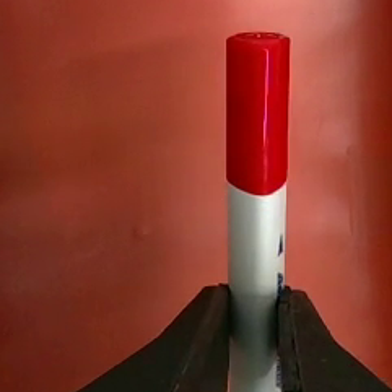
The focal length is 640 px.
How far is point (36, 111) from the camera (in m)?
0.20
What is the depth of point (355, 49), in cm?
20.2
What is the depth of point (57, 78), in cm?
19.5
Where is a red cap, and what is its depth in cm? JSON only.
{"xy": [259, 142], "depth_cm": 11.9}
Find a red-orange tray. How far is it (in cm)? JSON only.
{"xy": [64, 191], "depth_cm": 20.9}
